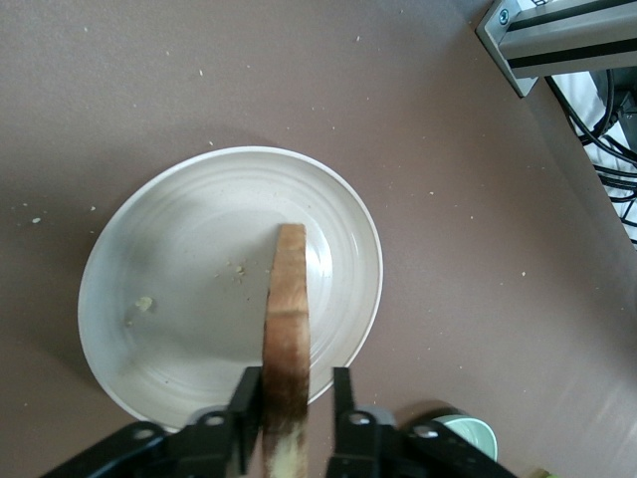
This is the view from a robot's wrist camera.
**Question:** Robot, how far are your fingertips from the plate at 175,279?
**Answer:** 12.0 cm

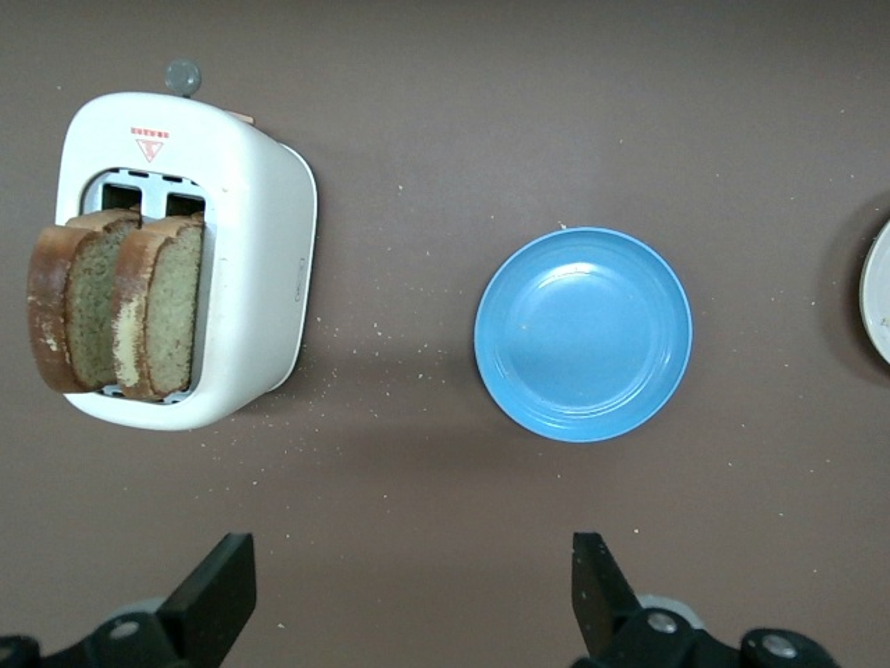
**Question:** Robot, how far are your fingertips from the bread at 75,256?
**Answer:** 25.2 cm

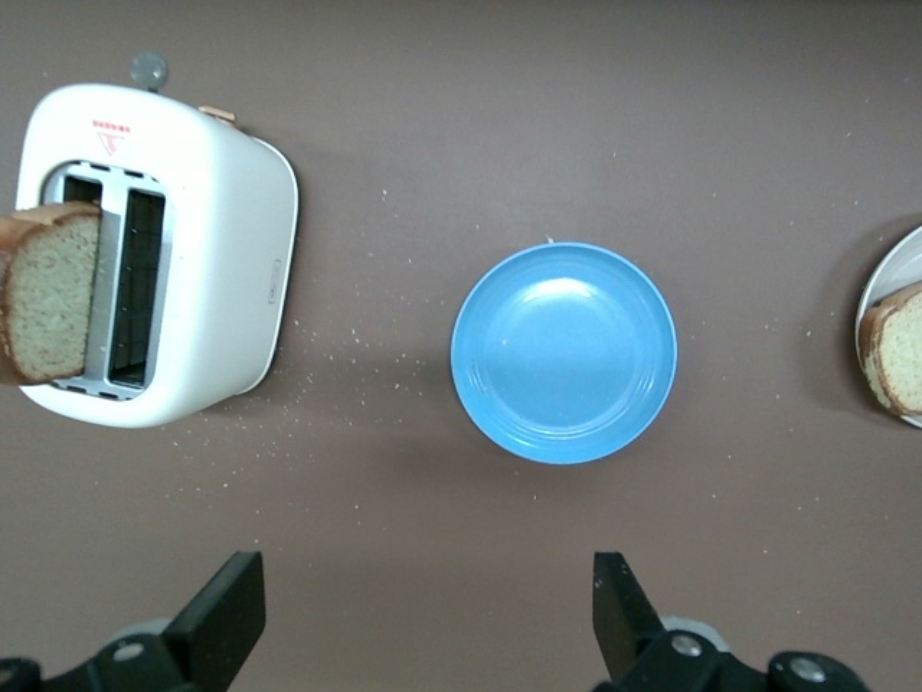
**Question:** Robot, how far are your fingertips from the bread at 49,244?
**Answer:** 30.0 cm

